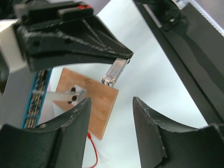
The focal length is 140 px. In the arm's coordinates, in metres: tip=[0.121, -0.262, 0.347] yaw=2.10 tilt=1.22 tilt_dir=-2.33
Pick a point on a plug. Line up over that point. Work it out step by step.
Plug: at (116, 71)
Spot straight below the gripper: (182, 111)
Offset right in the picture ≈ 0.004 m
Offset up in the picture ≈ 0.034 m
Picture right, in the arm's axes = (cos(yaw), sin(yaw)) = (cos(2.10), sin(2.10)) = (-0.505, 0.863)
Picture up, in the arm's axes = (-sin(yaw), cos(yaw)) = (-0.863, -0.505)
Move = offset right × picture right + offset up × picture up = 0.004 × (-0.505, 0.863) + 0.034 × (-0.863, -0.505) = (-0.031, -0.014) m
Goal = tip + move = (0.121, -0.262) + (-0.031, -0.014) = (0.090, -0.276) m
Length of the move = √((-0.031)² + (-0.014)²) = 0.034 m
Lined up already (within 0.02 m)? 0.034 ≥ 0.02, so no
